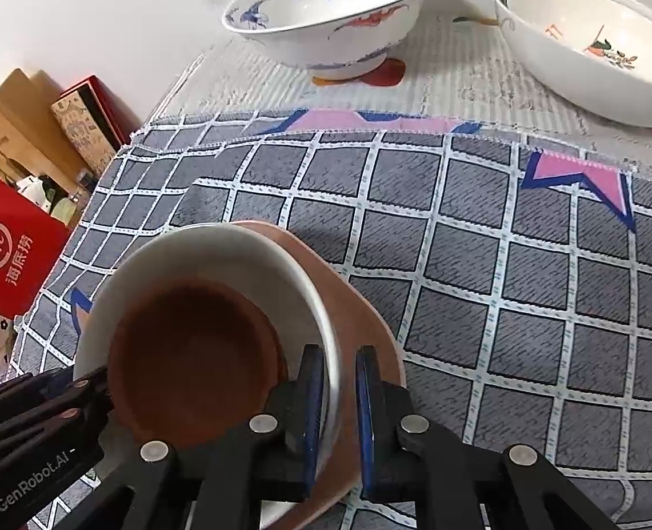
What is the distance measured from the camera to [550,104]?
20.9cm

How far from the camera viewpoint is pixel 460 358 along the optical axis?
155 mm

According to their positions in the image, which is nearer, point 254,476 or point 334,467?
point 254,476

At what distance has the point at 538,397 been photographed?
5.36 inches

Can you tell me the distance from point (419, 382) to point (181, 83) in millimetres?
400

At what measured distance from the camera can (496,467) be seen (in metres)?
0.064

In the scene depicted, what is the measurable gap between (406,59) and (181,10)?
12.71 inches

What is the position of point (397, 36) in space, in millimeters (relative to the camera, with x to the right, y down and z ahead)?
(52, -172, 220)

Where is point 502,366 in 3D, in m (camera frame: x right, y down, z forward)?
(0.084, 0.048, 0.148)

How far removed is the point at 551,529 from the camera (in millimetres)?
41

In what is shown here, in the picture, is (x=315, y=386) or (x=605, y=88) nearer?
(x=315, y=386)

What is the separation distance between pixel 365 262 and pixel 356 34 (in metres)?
0.156

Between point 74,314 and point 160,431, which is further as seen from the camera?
point 74,314

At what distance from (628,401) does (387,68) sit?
301 mm

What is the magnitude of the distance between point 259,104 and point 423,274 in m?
0.214

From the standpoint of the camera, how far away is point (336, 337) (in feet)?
0.369

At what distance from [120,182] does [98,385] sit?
24.4 cm

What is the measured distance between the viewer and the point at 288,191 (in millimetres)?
208

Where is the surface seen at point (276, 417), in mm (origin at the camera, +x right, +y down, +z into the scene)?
(-13, 38, 81)

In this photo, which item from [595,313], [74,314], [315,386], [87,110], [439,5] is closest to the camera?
[315,386]

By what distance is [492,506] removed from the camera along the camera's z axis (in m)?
0.061

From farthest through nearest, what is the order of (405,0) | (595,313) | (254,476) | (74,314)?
1. (74,314)
2. (405,0)
3. (595,313)
4. (254,476)

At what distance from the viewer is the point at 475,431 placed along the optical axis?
0.135 meters
